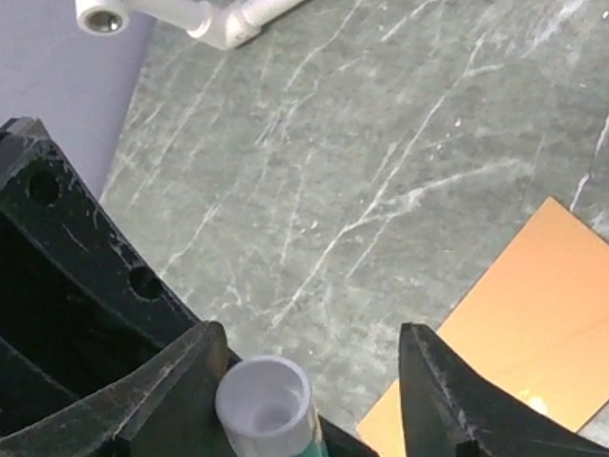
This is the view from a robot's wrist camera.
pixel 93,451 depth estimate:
7.7 centimeters
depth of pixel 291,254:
56.5 centimeters
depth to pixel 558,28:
43.2 centimeters
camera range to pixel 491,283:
43.8 centimeters
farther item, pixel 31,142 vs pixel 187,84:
pixel 187,84
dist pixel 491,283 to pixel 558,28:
17.1 centimeters
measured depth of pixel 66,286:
15.7 centimeters
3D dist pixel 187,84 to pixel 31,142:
55.0 centimeters
